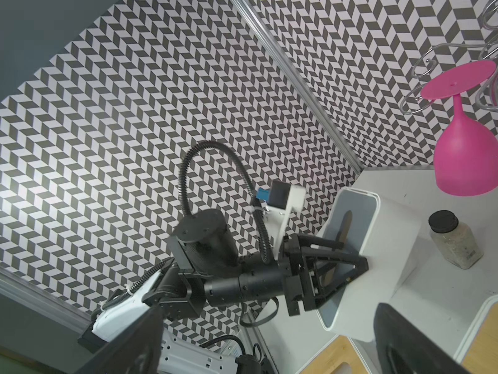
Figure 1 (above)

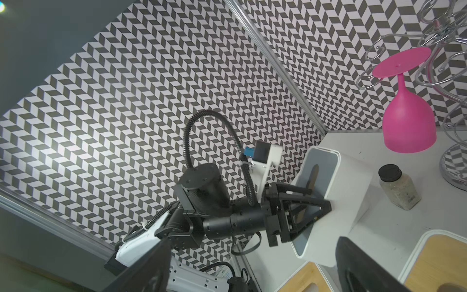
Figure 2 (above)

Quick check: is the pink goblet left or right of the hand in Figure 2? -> right
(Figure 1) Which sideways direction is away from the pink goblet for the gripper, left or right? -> left
